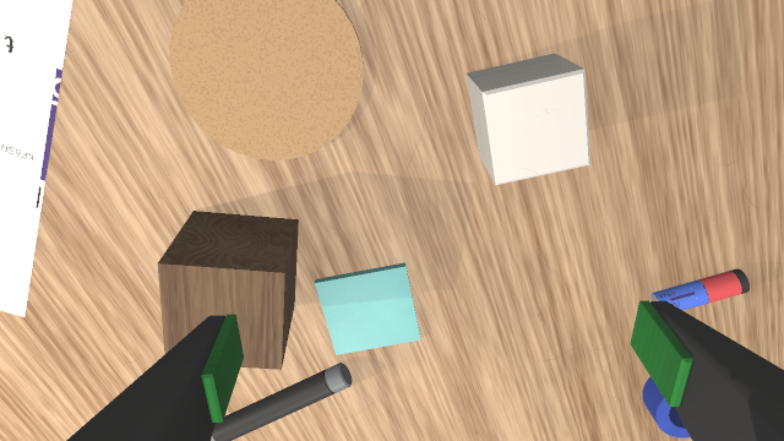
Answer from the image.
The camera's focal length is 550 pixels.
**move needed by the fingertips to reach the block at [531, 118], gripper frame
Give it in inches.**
Right: 2.1 in, then up: 0.3 in, then forward: 5.3 in

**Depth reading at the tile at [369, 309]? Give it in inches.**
12.5 in

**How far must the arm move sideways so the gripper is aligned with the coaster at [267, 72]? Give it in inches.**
Left: 2.5 in

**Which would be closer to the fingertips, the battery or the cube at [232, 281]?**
The cube

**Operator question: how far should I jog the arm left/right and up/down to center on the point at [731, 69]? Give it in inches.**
Right: 6.4 in, then up: 0.7 in

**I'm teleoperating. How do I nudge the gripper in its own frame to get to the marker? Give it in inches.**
Left: 2.8 in, then down: 7.0 in, then forward: 6.2 in

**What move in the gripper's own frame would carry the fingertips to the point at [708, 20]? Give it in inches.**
Right: 5.7 in, then up: 1.6 in, then forward: 7.1 in

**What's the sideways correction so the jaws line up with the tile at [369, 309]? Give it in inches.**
Left: 0.7 in

